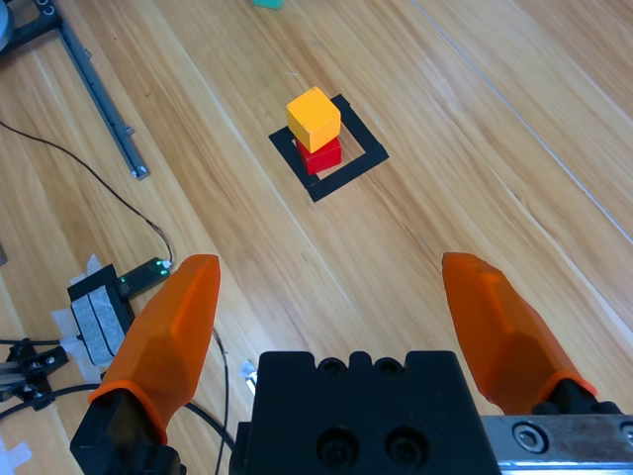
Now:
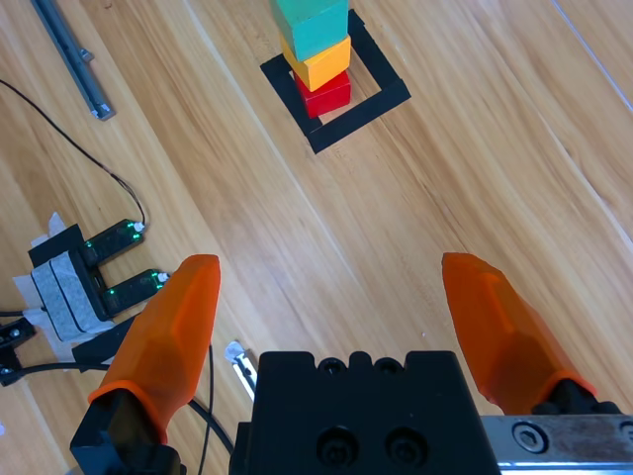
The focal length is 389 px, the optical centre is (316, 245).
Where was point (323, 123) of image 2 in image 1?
[320, 178]
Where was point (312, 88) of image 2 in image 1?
[311, 150]
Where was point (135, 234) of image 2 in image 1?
[163, 270]
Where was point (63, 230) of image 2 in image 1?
[100, 269]
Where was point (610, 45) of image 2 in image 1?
[538, 117]
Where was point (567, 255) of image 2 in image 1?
[525, 278]
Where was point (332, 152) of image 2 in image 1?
[328, 201]
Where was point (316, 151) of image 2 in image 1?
[314, 201]
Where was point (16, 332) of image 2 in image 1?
[51, 360]
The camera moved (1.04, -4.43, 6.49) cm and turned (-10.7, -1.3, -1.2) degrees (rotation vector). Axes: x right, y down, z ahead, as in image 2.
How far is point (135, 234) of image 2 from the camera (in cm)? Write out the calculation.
Match in image 1: (163, 270)
Lens distortion: small
Without the rotation = (163, 270) rotated by (10.7, 1.3, 1.2) degrees = (172, 194)
Shift in y = 194 − 234 = -40 px
Pixels from centre = 194 − 245 = -51 px
Depth = (focal length × move down − pixels from centre × move ahead) / shift = (389 × (-4.43) − (-51) × 6.49) / (-40) = (-1723.27 − (-330.99)) / (-40) = -1392.28 / (-40) = 34.8 cm
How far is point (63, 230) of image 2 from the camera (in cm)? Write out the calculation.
Match in image 1: (100, 269)
Lens distortion: small
Without the rotation = (100, 269) rotated by (10.7, 1.3, 1.2) degrees = (110, 192)
Shift in x = 110 − 63 = 47 px
Pixels from centre = 110 − 316 = -206 px
Depth = (focal length × move right − pixels from centre × move ahead) / shift = (389 × 1.04 − (-206) × 6.49) / 47 = (404.56 − (-1336.94)) / 47 = 1741.5 / 47 = 37.1 cm
